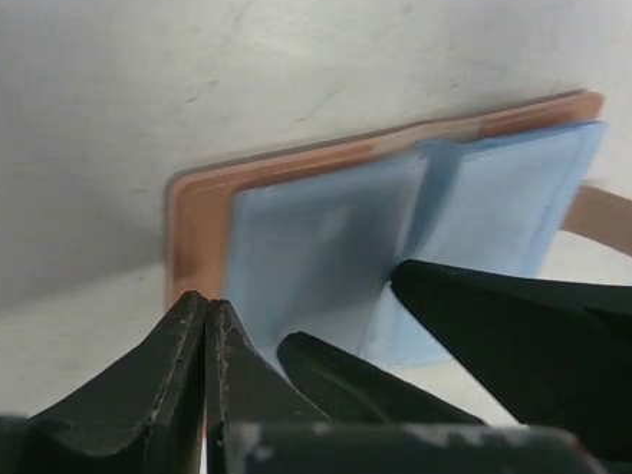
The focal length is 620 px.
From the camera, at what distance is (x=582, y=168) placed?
22.8 cm

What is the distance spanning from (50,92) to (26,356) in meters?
0.071

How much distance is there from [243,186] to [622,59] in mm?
150

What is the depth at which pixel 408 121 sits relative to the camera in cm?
18.3

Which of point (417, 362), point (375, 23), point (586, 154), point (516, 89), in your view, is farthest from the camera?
point (417, 362)

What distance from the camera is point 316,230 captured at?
0.582 ft

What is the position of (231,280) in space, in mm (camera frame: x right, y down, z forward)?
(-23, 12, 170)

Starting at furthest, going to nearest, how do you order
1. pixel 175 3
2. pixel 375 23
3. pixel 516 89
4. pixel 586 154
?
1. pixel 586 154
2. pixel 516 89
3. pixel 375 23
4. pixel 175 3

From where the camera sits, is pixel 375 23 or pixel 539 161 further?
pixel 539 161

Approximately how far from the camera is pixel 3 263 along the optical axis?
13.1 centimetres

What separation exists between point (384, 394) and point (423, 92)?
0.084 metres

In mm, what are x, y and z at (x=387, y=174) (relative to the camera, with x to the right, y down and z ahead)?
(19, -18, 181)

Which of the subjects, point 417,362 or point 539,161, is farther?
point 417,362

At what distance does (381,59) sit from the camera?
0.164 meters

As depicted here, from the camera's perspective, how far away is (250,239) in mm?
164

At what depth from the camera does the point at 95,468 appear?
40 millimetres

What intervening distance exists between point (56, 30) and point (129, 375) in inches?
2.61

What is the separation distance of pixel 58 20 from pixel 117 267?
0.063 m

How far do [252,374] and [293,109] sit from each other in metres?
0.081

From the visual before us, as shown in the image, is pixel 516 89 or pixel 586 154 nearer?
pixel 516 89

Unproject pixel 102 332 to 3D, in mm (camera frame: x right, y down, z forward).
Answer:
(-57, 26, 160)

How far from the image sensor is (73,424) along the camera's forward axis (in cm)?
7.1

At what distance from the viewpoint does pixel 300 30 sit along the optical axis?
144 millimetres
